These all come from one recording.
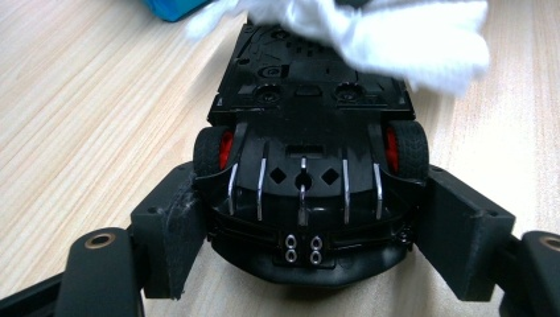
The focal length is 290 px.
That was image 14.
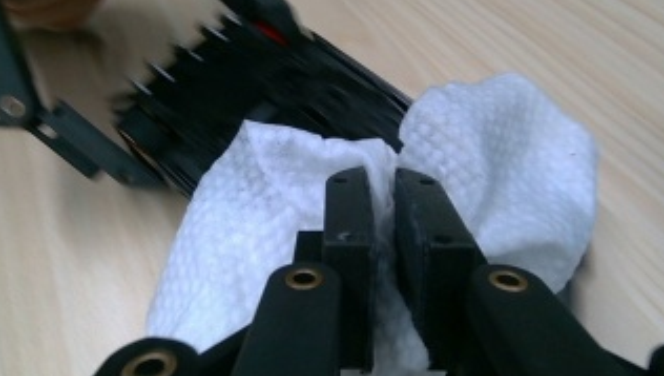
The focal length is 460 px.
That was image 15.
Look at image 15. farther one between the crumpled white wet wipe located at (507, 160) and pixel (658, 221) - Pixel (658, 221).
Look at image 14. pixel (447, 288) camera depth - 0.094 metres.
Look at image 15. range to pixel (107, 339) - 0.139 metres.
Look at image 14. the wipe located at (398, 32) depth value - 0.101 metres.
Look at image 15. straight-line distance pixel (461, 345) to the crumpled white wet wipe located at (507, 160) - 0.049 metres.
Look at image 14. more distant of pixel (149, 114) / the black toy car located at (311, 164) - Pixel (149, 114).
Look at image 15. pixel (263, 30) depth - 0.156 metres.
